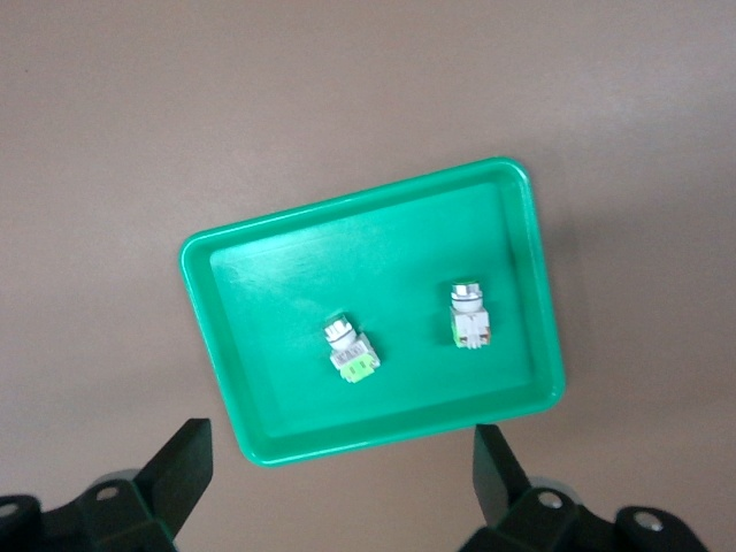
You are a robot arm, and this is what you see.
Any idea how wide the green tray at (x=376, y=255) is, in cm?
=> About 33 centimeters.
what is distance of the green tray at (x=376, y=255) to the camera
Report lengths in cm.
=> The green tray at (x=376, y=255) sits about 44 centimeters away.
